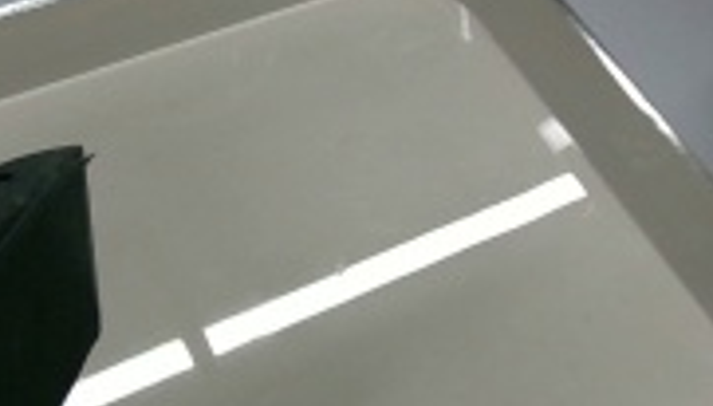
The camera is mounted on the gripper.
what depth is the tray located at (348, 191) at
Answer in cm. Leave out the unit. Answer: 18
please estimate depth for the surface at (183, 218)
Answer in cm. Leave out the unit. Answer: 17
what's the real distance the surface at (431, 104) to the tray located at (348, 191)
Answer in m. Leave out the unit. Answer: 0.03
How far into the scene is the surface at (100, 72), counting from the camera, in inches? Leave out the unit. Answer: 7
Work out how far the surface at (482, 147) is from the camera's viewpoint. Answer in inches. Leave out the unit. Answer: 7
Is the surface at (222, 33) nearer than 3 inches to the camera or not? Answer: No
